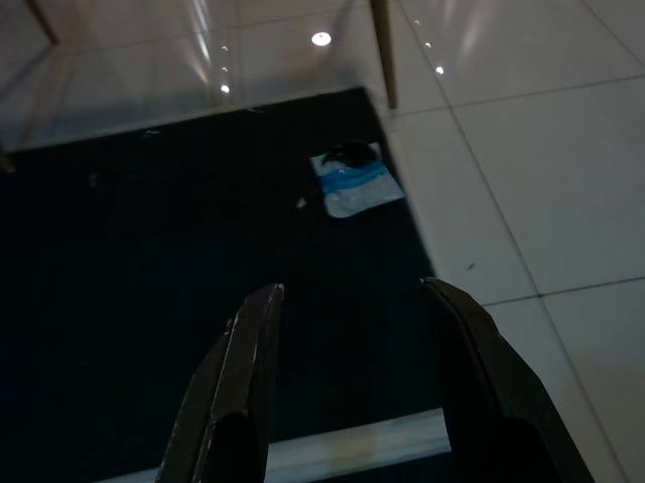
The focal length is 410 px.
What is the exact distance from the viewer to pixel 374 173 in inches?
37.23

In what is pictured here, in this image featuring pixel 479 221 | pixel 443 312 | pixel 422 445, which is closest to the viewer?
pixel 443 312

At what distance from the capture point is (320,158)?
3.266 feet

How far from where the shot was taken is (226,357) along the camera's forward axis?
77mm

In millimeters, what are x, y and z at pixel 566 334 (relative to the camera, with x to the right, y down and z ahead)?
(439, 175, 734)

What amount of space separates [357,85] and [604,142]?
630 mm

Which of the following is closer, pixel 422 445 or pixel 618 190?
pixel 422 445

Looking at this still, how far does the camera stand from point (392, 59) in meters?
1.00

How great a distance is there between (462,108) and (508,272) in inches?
18.77

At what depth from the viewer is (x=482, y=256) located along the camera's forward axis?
2.737 ft

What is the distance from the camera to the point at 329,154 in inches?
39.22

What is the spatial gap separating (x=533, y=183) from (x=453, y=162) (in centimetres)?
18.2

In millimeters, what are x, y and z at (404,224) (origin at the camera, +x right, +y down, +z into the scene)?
(175, -26, 874)

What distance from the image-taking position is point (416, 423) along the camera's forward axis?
0.66 metres

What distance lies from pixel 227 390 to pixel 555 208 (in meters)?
0.96

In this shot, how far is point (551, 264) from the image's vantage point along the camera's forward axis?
0.81 metres

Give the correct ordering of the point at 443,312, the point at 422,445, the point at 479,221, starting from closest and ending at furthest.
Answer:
the point at 443,312
the point at 422,445
the point at 479,221

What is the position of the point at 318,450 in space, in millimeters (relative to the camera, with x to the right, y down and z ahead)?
(-6, 343, 657)

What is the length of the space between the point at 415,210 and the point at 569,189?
34.2 cm

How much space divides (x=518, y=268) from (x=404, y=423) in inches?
15.09

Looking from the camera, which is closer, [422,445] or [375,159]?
[422,445]

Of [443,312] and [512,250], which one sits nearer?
[443,312]

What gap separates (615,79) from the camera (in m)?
1.06
